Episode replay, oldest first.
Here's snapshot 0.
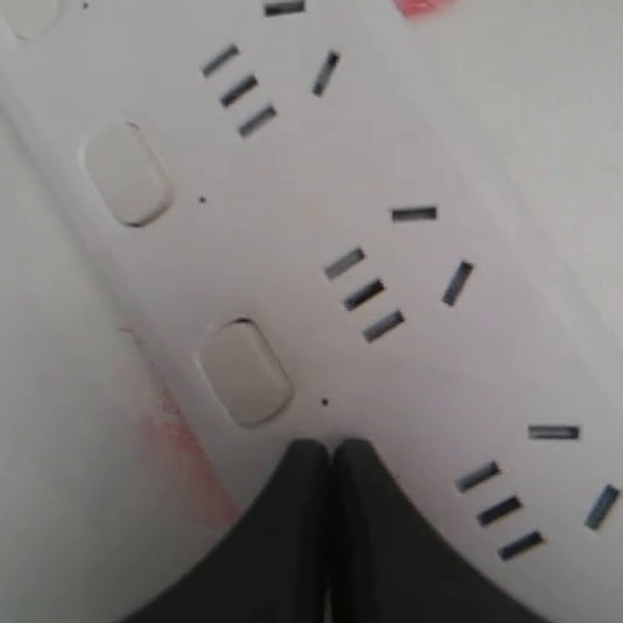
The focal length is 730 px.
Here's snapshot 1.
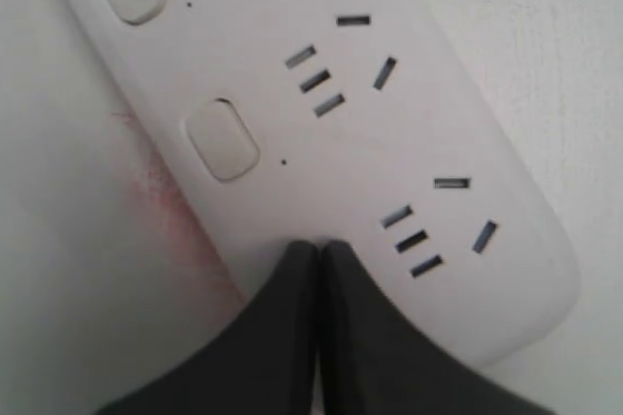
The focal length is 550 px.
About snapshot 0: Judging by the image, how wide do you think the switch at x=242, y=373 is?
about 1.3 centimeters
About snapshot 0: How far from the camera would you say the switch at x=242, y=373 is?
about 13.3 centimeters
